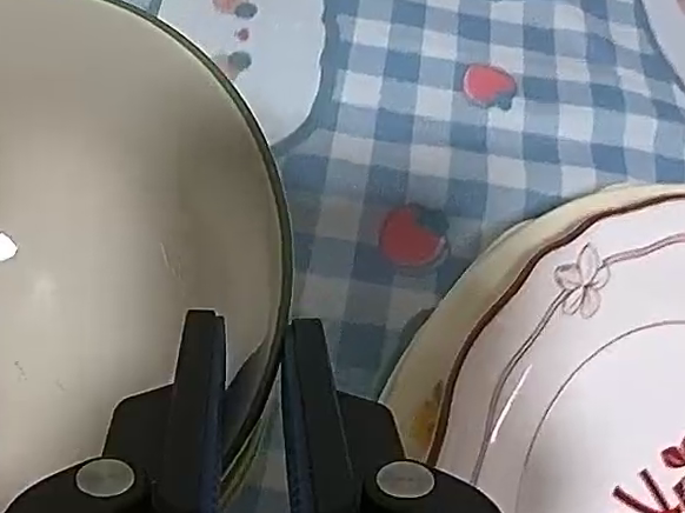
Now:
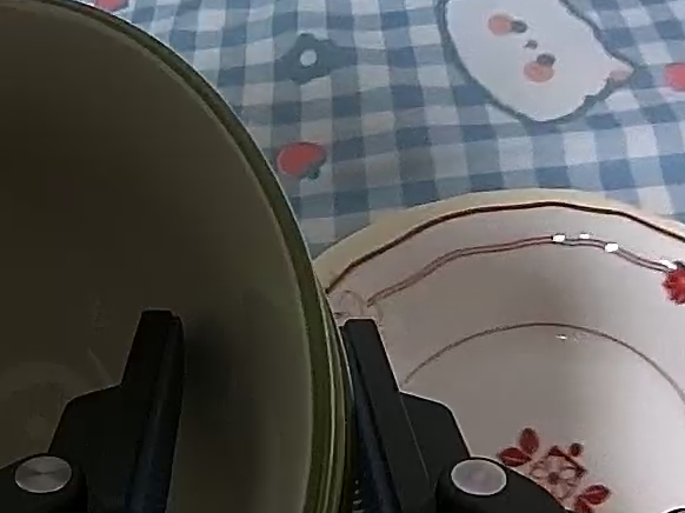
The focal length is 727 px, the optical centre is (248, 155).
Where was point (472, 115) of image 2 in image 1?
[660, 92]
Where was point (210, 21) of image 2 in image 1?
out of view
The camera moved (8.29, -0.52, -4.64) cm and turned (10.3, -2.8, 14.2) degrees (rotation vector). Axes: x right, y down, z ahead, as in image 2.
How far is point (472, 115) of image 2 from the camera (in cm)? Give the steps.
In image 1: (660, 92)
Lens distortion: too large to triangulate
Depth by eye ≈ 31.7 cm
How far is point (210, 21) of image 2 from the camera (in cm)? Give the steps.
In image 1: out of view, so can't triangulate
Depth by eye ≈ 39.7 cm
